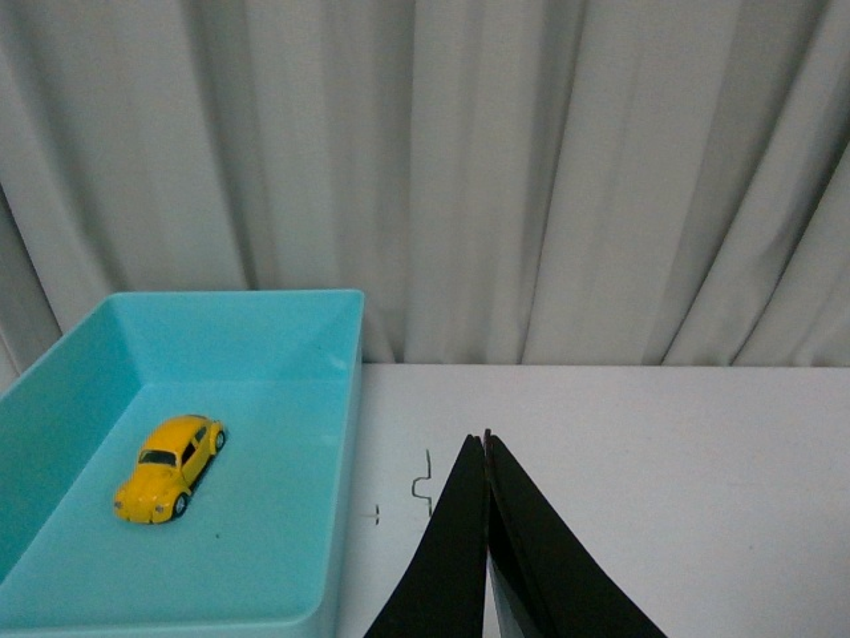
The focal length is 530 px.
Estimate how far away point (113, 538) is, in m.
0.383
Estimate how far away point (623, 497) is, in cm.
43.3
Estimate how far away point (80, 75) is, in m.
0.425
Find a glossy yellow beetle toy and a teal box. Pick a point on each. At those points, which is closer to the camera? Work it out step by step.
Glossy yellow beetle toy: at (183, 444), depth ≈ 41.0 cm
Teal box: at (146, 379), depth ≈ 53.0 cm
Comparison: 41.0 < 53.0
Answer: glossy yellow beetle toy
